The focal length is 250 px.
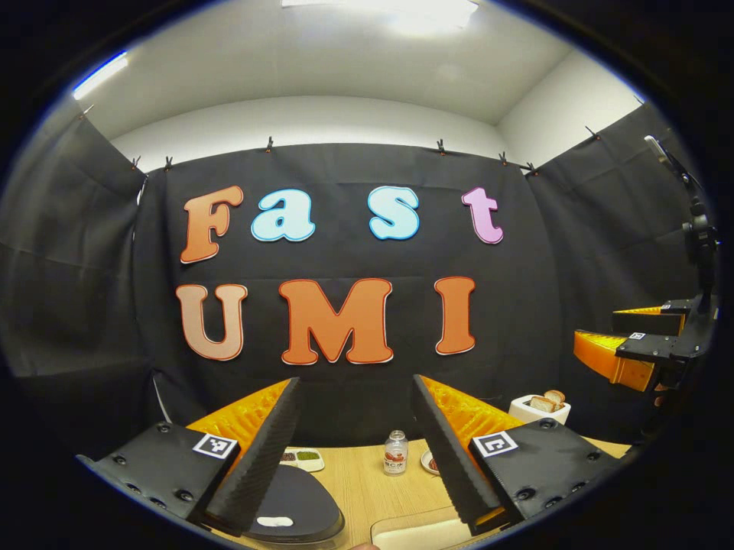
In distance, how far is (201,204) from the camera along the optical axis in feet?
2.592

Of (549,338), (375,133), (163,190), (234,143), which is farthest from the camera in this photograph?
(375,133)

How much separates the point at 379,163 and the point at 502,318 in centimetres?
79.0

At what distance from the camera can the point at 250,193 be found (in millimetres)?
814

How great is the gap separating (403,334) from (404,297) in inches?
5.18

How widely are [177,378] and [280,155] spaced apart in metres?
1.158

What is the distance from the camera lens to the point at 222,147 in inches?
43.87

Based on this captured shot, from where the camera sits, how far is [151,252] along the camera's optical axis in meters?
0.739

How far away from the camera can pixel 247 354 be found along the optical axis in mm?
718

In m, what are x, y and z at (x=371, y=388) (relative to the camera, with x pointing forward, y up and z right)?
(0.721, -0.422, 0.021)

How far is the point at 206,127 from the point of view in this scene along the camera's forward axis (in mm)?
1099

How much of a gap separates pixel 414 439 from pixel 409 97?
2574 mm

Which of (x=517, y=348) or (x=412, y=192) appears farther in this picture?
(x=412, y=192)

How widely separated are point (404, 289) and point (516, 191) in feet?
2.242

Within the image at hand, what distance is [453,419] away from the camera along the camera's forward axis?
91 mm

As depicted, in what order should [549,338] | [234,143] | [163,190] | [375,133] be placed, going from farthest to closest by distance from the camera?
[375,133] > [234,143] > [163,190] > [549,338]

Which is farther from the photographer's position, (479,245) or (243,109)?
(243,109)

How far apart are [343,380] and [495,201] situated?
2.992ft

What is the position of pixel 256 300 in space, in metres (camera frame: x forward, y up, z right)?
(0.742, -0.096, -0.363)

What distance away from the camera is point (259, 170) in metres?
0.837

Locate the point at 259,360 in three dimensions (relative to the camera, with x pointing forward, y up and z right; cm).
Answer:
(71.8, -33.0, -35.9)

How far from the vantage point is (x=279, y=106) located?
126.3 centimetres
